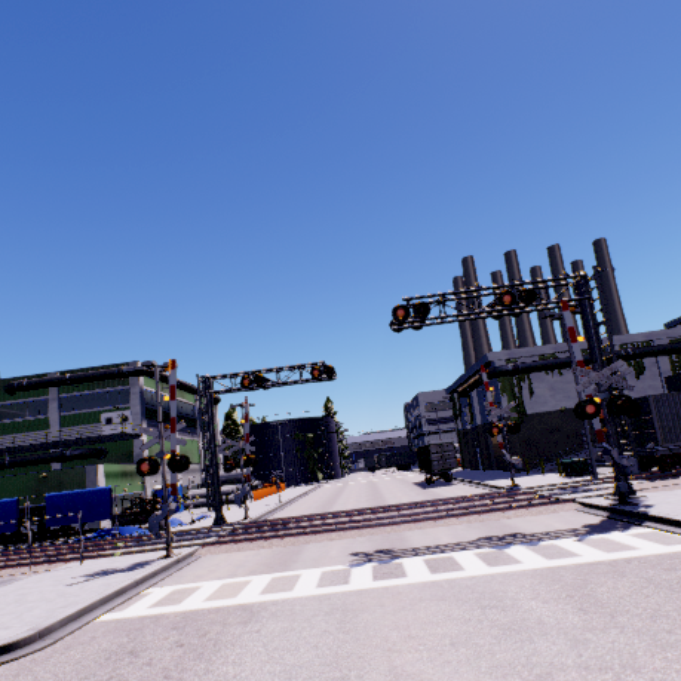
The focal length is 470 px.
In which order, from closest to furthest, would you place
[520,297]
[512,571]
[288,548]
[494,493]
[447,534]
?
[512,571]
[447,534]
[288,548]
[520,297]
[494,493]

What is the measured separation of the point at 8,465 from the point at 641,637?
5018cm

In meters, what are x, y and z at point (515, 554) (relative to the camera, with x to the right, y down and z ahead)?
(4.58, 5.64, 11.79)

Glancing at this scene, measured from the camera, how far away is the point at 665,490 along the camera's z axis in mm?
17992

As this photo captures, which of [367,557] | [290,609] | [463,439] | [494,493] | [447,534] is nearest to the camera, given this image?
[290,609]

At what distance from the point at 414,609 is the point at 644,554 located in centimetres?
582

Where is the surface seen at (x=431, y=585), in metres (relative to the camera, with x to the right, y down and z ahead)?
(2.00, 5.45, 9.90)

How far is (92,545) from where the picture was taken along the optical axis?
23.2 meters

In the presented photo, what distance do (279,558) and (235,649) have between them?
26.4 feet

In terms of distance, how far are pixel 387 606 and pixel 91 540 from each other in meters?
22.8

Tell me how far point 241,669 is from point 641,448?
24215 millimetres

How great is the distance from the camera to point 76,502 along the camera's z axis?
2745 cm

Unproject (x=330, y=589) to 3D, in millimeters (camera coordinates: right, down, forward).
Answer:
(-243, 5922, 10568)

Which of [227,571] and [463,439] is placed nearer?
[227,571]

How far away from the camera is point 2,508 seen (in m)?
27.5

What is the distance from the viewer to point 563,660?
18.7ft

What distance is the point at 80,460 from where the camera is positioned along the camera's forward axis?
44.4m

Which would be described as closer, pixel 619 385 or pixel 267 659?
pixel 267 659

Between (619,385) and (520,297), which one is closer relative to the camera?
(619,385)

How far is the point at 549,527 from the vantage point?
14.8m

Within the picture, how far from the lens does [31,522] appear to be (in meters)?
35.5

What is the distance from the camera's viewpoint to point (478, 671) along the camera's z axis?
5696 mm

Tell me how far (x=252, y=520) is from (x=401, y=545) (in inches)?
599
